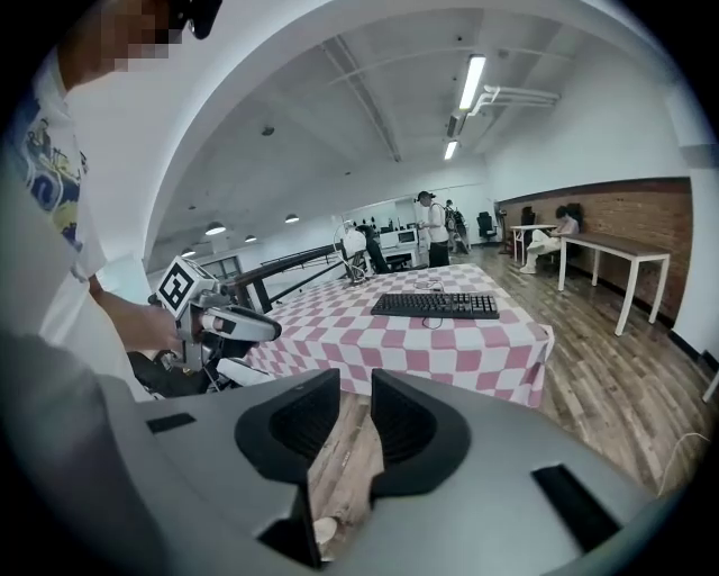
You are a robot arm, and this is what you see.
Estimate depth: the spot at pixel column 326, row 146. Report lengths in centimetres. 374
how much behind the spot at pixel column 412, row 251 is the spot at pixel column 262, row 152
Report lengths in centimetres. 65
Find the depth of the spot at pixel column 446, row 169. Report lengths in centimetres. 494
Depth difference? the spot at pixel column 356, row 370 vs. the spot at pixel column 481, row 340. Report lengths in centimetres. 20
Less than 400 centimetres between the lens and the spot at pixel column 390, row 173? no
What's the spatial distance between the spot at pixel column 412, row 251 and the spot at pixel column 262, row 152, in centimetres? 404
